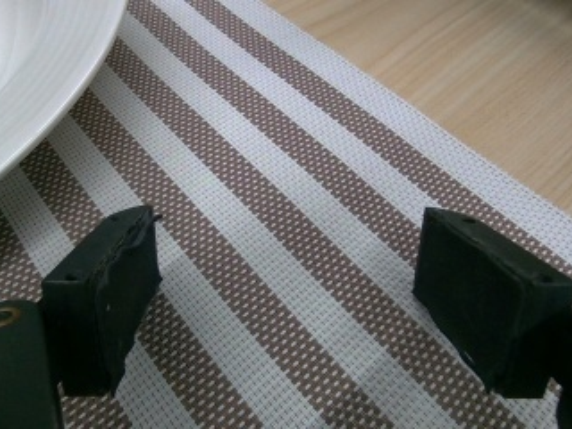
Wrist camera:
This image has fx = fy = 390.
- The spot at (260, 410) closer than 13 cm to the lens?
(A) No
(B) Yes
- (B)
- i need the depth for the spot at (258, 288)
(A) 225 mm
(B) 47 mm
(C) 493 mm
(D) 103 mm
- (D)
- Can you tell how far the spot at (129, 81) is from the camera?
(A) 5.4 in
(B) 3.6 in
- (A)
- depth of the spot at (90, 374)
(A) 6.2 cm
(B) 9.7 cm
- (A)
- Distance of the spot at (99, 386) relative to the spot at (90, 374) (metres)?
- 0.003 m
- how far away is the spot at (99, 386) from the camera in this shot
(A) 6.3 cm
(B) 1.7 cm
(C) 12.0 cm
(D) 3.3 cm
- (A)
